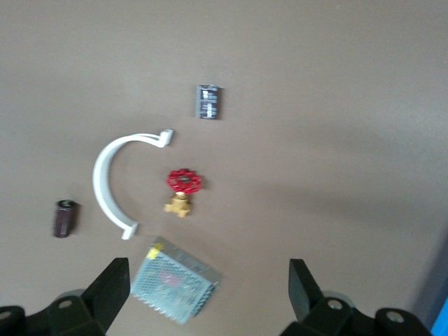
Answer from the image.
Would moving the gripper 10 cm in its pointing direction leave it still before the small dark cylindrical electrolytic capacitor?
yep
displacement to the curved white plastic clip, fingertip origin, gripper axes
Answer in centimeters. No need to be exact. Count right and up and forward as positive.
-19, 2, 29
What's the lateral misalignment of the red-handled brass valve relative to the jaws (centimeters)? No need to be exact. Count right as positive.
-5
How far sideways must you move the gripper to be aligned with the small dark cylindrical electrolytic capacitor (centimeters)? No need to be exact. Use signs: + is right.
-27
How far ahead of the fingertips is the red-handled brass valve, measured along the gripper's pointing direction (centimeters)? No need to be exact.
23
